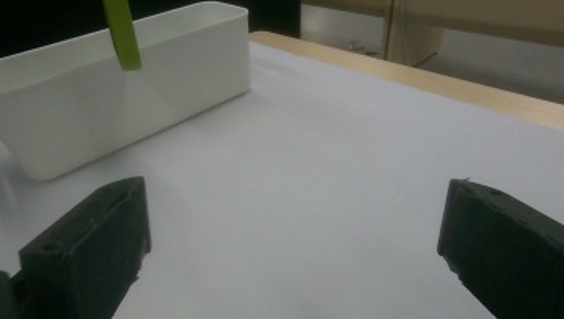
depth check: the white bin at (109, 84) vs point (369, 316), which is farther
The white bin at (109, 84)

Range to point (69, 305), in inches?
~2.2 in

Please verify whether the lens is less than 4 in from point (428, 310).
No

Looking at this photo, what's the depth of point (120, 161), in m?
~0.330 m

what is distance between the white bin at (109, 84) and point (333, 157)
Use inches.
~8.5 in

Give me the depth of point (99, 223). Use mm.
~65 mm

